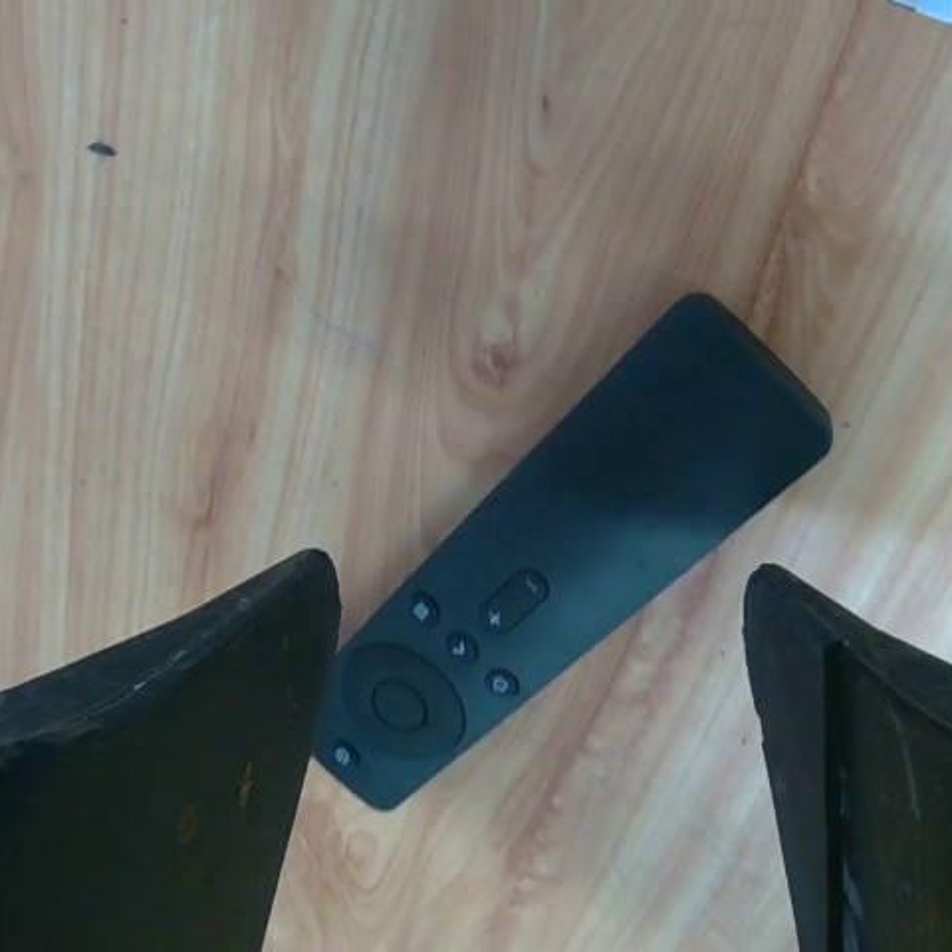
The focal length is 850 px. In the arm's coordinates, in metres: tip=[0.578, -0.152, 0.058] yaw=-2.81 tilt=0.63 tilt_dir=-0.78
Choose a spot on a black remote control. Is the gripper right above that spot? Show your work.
Black remote control: at (693, 435)
Going straight down, the gripper lands at: (578, 526)
Offset right in the image ~ 0.023 m
Offset up in the image ~ 0.021 m
Image right, in the arm's axes = (cos(yaw), sin(yaw)) = (cos(-2.81), sin(-2.81)) = (-0.946, -0.326)
Image up, in the arm's axes = (-sin(yaw), cos(yaw)) = (0.326, -0.946)
Move = offset right * image right + offset up * image up = 0.023 * (-0.946, -0.326) + 0.021 * (0.326, -0.946) = (-0.015, -0.027) m
Target = tip + move = (0.578, -0.152) + (-0.015, -0.027) = (0.563, -0.179) m
Distance to move = sqrt((-0.015)**2 + (-0.027)**2) = 0.031 m
Lined up (within 0.02 m)? 0.031 >= 0.02, so no
